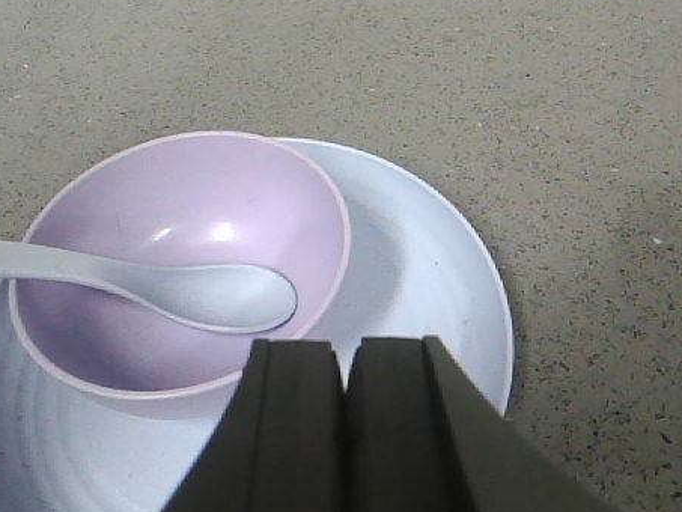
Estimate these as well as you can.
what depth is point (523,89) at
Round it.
Looks like 44 cm.
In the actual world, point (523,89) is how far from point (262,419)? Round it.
~39 cm
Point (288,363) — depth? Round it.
I'd estimate 10 cm.
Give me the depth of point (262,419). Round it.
Somewhere near 9 cm.
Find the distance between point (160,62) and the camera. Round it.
48 cm.
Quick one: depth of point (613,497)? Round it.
About 29 cm.
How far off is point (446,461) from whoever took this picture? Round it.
Maybe 9 cm.
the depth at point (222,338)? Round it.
Maybe 33 cm.
